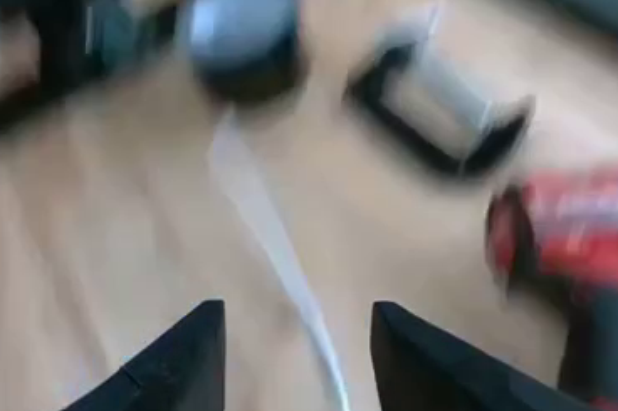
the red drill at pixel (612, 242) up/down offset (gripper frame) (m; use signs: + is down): +0.051
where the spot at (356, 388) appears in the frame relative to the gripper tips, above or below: below
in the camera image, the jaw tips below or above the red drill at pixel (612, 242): below
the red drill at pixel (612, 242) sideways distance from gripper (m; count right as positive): +0.182
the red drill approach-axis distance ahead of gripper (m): 0.171
